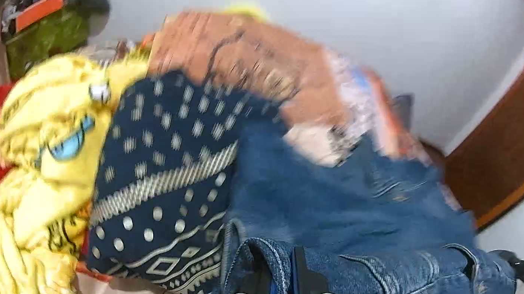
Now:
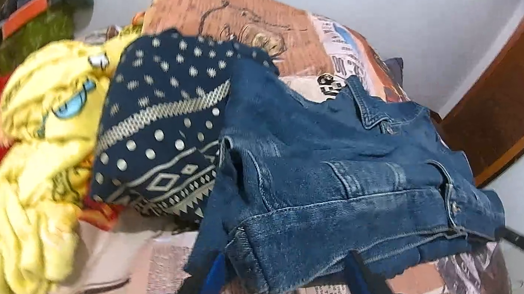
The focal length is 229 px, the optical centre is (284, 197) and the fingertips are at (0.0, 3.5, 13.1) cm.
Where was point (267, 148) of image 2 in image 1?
[277, 232]
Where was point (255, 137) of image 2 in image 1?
[264, 220]
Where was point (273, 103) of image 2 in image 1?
[283, 178]
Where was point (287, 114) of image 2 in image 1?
[296, 188]
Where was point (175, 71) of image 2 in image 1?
[177, 127]
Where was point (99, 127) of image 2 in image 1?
[94, 189]
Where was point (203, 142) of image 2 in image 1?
[205, 217]
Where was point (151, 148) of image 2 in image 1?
[149, 227]
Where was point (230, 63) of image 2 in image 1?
[239, 124]
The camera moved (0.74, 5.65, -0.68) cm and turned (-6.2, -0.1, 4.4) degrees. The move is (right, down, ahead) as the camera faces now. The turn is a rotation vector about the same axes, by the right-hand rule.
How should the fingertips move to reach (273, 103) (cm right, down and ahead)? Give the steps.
Match in image 1: (283, 178)
Lens distortion: too large to triangulate
Estimated depth ≈ 20.8 cm
Right of the camera ≈ -1.1 cm
Down from the camera ≈ -9.1 cm
Offset = (right, down, depth) − fingertips = (-1.1, -9.1, 20.8) − (0.0, 3.5, 13.1) = (-1.1, -12.6, 7.7) cm
If I closed now, would that point be between the fingertips? no
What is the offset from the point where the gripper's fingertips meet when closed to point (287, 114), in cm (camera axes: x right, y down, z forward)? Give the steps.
Match in image 1: (296, 188)
Lens distortion: too large to triangulate
Estimated depth ≈ 22.1 cm
Right of the camera ≈ 0.3 cm
Down from the camera ≈ -8.4 cm
Offset = (right, down, depth) − fingertips = (0.3, -8.4, 22.1) − (0.0, 3.5, 13.1) = (0.3, -11.9, 9.0) cm
If I closed now, would that point be between the fingertips? no
